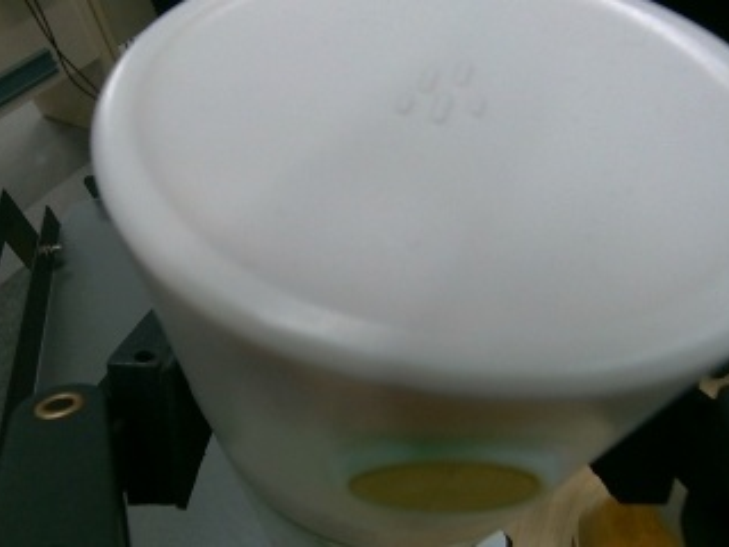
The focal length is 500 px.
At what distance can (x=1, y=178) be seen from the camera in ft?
5.014

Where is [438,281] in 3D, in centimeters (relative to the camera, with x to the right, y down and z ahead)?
(0.6, 0.1, 4.4)

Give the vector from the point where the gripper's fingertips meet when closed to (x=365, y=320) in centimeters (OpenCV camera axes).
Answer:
(0.0, -0.4, -7.3)

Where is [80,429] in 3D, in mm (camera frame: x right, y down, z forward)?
(-37, 20, 61)

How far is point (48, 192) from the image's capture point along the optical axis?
1.461 m

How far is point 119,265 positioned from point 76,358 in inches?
2.54

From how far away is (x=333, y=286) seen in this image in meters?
0.043

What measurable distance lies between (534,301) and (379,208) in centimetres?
1.6

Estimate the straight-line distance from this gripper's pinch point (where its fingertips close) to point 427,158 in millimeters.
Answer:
67

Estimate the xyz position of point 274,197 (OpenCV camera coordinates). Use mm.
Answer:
(-9, -7, 47)

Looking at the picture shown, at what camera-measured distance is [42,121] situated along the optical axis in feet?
5.862

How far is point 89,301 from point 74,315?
0.43 inches

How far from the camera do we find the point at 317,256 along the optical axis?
0.144 ft

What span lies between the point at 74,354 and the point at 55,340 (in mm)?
16

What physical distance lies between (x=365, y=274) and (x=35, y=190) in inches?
70.24

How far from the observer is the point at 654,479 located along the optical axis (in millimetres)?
80

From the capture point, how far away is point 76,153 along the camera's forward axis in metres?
1.610

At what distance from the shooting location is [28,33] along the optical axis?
124.7 centimetres

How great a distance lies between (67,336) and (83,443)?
0.750 feet

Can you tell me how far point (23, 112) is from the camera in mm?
1845
